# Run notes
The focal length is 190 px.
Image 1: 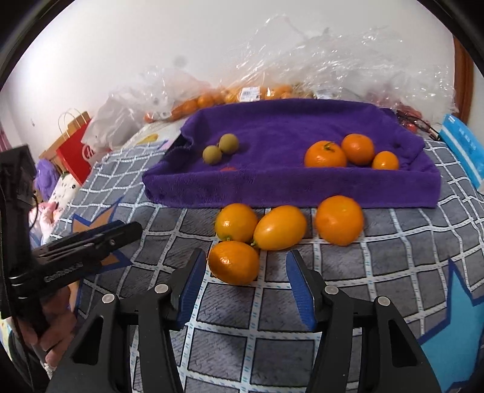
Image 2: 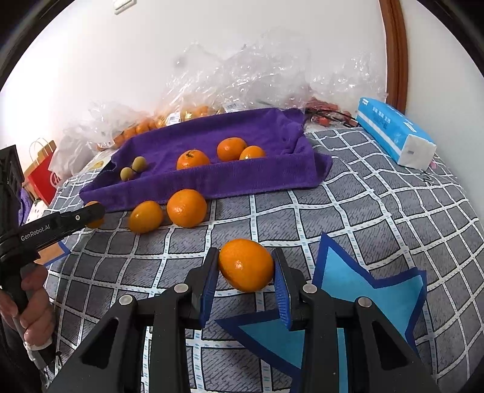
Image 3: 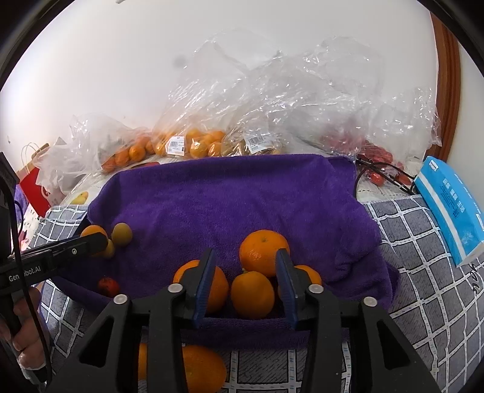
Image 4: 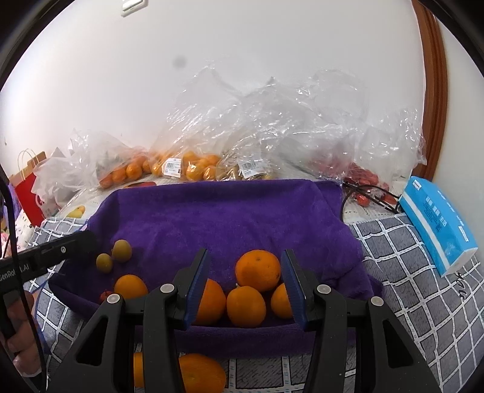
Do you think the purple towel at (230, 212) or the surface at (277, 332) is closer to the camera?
That would be the surface at (277, 332).
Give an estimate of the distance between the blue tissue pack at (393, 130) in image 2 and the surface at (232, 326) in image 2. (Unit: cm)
Approximately 31.1 centimeters.
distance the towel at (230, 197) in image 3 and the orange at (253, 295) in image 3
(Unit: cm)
My estimate is 14.0 centimeters.
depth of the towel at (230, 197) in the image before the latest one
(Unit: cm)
23.2 centimeters, roughly.
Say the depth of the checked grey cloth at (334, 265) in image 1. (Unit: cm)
Roughly 12.4 centimeters.
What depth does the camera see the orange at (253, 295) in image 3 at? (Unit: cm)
Depth: 11.4 centimeters.
